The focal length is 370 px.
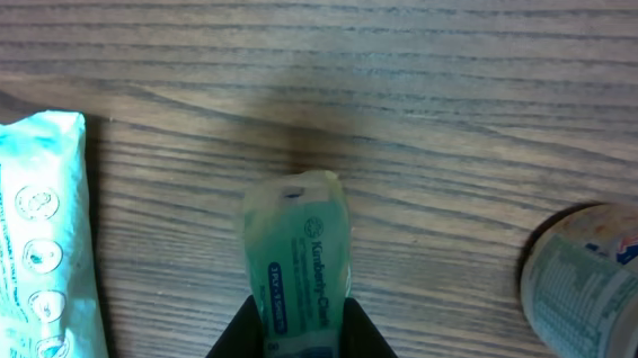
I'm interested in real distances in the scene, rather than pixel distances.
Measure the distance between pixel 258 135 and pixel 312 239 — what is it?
0.081m

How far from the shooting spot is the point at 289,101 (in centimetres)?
14.4

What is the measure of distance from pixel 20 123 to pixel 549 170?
0.196 m

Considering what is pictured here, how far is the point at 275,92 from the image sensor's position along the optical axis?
5.64 inches

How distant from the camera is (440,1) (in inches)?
5.43

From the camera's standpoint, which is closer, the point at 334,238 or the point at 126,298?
the point at 334,238

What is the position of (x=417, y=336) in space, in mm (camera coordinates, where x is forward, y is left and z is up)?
(158, -43, -68)

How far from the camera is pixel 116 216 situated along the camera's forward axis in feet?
0.496

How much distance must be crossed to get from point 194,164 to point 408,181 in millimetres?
87

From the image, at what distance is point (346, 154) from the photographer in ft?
0.481

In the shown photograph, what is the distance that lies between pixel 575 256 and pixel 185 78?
156 mm

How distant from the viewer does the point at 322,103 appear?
0.144m

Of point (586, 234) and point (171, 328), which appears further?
point (171, 328)

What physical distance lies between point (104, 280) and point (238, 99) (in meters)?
0.098

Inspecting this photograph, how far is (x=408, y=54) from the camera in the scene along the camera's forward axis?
14.1 centimetres

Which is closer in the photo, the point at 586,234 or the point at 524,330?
the point at 586,234

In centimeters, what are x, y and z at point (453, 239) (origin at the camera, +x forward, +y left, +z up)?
(15.2, -5.6, -2.5)

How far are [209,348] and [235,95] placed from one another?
11.1 cm

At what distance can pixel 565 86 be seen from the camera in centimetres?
14.2

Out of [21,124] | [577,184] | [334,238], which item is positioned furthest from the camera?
[577,184]

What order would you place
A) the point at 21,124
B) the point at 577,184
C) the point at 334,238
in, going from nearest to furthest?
the point at 334,238
the point at 21,124
the point at 577,184

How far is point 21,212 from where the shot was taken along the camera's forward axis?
0.403 feet

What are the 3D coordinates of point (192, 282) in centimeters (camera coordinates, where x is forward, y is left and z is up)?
(15.5, 5.4, -4.4)
